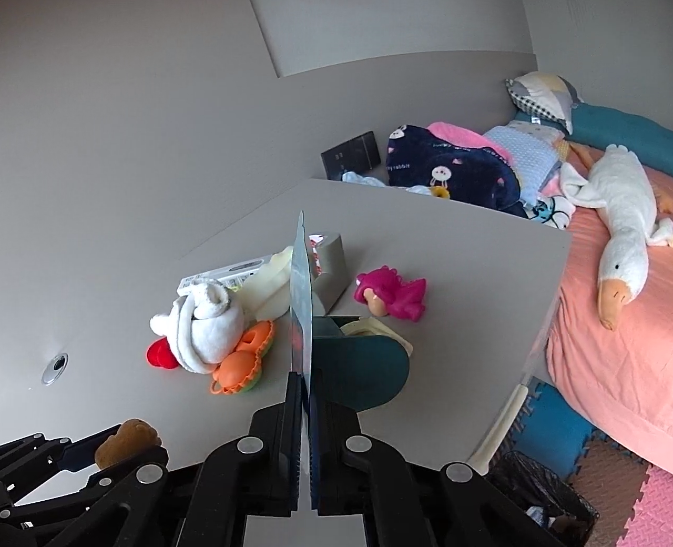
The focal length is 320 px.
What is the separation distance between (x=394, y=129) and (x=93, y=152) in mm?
695

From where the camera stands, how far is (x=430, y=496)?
6.5cm

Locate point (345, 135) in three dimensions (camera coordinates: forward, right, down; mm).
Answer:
(677, 25, -307)

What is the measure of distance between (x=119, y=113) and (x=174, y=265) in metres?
0.267

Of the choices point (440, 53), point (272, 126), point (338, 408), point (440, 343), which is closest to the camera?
point (338, 408)

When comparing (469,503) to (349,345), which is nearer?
(469,503)

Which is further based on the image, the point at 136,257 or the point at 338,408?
the point at 136,257

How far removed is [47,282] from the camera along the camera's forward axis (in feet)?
1.116

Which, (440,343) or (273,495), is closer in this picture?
(273,495)

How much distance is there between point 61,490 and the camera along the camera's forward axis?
0.584 feet

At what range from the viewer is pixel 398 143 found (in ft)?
2.233

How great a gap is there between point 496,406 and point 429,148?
583 millimetres

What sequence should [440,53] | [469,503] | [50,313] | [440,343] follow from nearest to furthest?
[469,503] → [440,343] → [50,313] → [440,53]

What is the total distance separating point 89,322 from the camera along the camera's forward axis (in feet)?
1.328

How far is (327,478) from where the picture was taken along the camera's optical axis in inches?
2.71

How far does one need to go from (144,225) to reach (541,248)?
1.803 feet

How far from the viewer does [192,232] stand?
19.80 inches

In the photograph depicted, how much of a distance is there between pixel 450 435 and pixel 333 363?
11.9 cm

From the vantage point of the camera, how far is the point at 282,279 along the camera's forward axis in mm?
309

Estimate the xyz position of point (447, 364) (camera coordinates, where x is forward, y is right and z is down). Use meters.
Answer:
(0.238, 0.089, 0.070)

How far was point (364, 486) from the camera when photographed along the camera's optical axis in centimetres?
6.7

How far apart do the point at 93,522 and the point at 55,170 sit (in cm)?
48.1

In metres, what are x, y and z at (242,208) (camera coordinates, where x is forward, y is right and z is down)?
(0.558, -0.166, -0.119)
